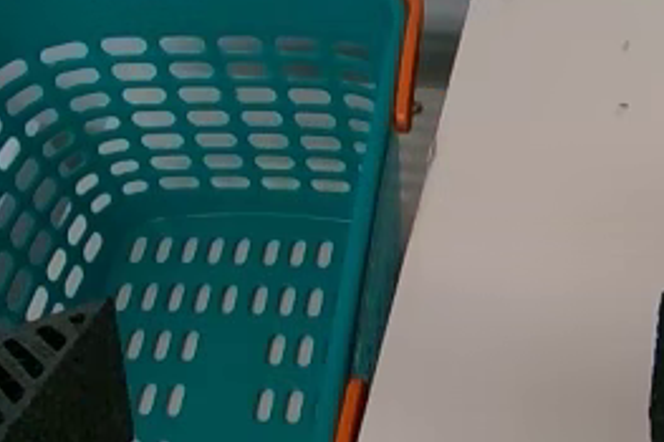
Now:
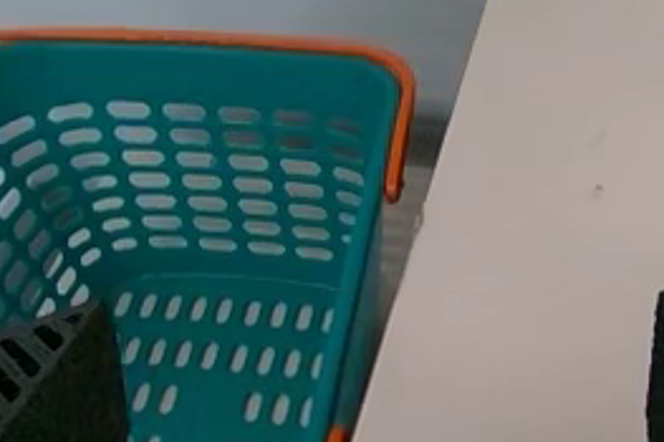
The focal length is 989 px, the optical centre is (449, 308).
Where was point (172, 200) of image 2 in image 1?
[180, 139]
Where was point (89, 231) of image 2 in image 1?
[97, 175]
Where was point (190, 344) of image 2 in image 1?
[209, 288]
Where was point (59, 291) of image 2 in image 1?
[70, 241]
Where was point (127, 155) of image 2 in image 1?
[128, 94]
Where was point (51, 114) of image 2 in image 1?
[44, 56]
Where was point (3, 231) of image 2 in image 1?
[5, 182]
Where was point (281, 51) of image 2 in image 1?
out of view
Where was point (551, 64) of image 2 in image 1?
out of view
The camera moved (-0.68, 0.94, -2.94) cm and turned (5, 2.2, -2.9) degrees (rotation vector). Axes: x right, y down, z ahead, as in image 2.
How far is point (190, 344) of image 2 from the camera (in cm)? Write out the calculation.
Same point in image 1: (209, 288)
Lens distortion: small
Without the rotation = (209, 288) rotated by (-5, -2.2, 2.9) degrees = (167, 361)
Parallax in x = 167 − 190 = -23 px
Pixels from centre = 167 − 449 = -282 px
Depth = (focal length × move right − pixels from centre × move ahead) ÷ parallax = (989 × (-0.68) − (-282) × (-2.94)) ÷ (-23) = (-672.52 − 829.08) ÷ (-23) = -1501.6 ÷ (-23) = 65.3 cm
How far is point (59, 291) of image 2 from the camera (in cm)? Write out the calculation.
Same point in image 1: (70, 241)
Lens distortion: small
Without the rotation = (70, 241) rotated by (-5, -2.2, 2.9) degrees = (29, 307)
Parallax in x = 29 − 59 = -30 px
Pixels from centre = 29 − 449 = -420 px
Depth = (focal length × move right − pixels from centre × move ahead) ÷ parallax = (989 × (-0.68) − (-420) × (-2.94)) ÷ (-30) = (-672.52 − 1234.8) ÷ (-30) = -1907.32 ÷ (-30) = 63.6 cm
